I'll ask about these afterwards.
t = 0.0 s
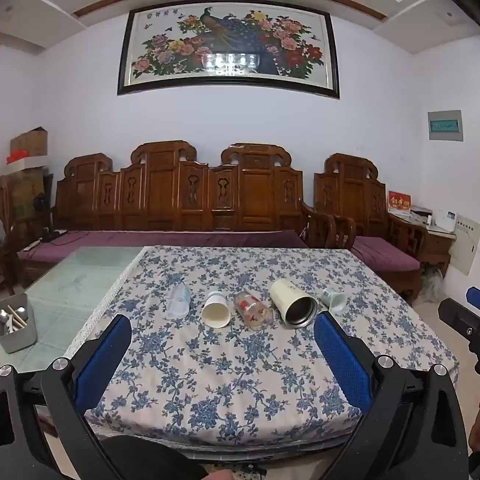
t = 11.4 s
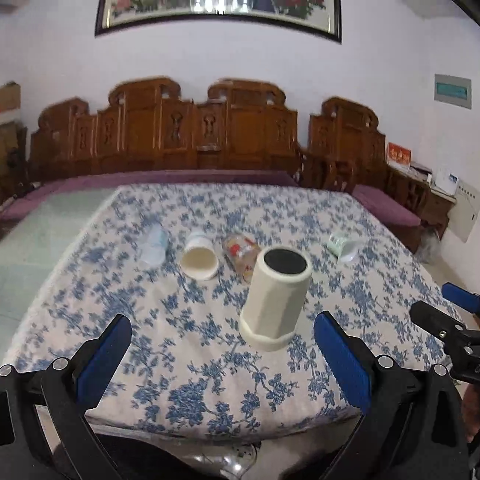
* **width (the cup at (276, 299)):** 72 mm
